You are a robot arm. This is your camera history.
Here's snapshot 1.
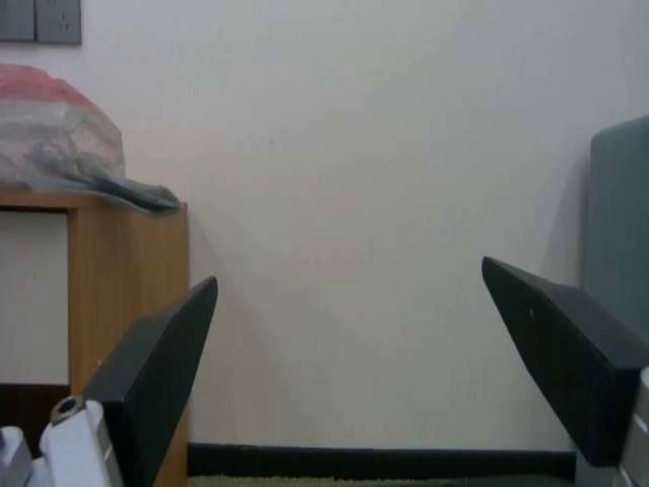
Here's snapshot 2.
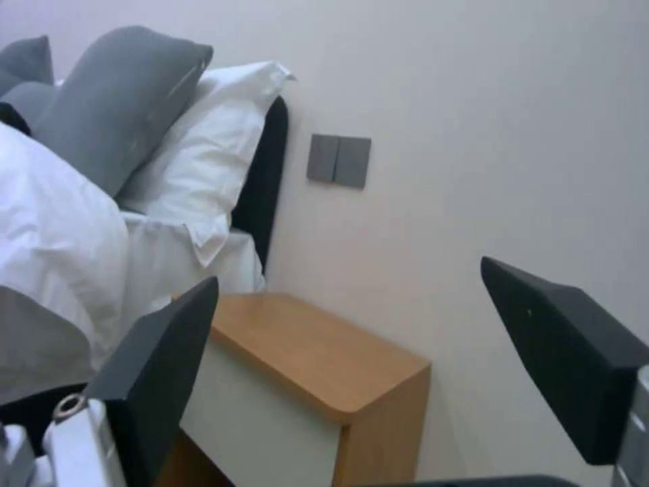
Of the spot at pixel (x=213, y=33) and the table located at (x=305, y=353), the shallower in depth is the table located at (x=305, y=353).
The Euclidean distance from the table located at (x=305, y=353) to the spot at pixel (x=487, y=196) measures 405 millimeters.
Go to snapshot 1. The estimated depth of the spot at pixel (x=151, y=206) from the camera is 400 millimeters.
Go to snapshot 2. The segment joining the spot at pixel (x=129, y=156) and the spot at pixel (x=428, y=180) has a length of 635 millimeters.
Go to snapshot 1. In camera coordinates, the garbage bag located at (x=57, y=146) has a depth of 380 millimeters.
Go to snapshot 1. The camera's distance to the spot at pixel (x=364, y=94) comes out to 678 millimeters.
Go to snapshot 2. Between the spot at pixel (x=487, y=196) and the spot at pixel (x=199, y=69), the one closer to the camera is the spot at pixel (x=487, y=196).
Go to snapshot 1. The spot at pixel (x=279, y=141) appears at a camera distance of 684 millimeters.
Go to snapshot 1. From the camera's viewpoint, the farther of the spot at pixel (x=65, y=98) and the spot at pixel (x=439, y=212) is the spot at pixel (x=439, y=212).
